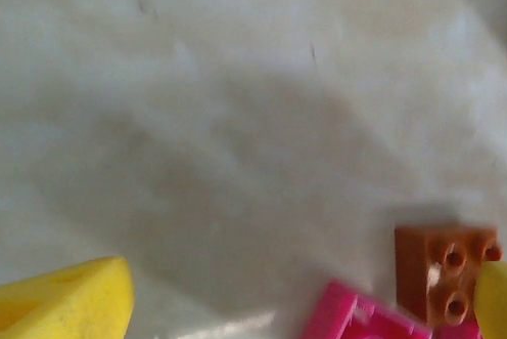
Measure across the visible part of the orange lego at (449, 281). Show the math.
True size: about 3.3 cm
Opposite edges: (448, 225), (450, 325)
Size in the image = sqrt((450 - 448)^2 + (325 - 225)^2) = 100 px
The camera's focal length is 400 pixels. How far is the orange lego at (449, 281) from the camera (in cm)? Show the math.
Distance = focal length * true size / size in the image = 400 * 3.3 / 100 = 13.2 cm
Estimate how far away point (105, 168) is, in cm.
12.3
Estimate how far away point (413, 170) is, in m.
0.158
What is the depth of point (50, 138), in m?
0.119
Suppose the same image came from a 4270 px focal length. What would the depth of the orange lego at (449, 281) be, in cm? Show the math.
Distance = focal length * true size / size in the image = 4270 * 3.3 / 100 = 140.9 cm
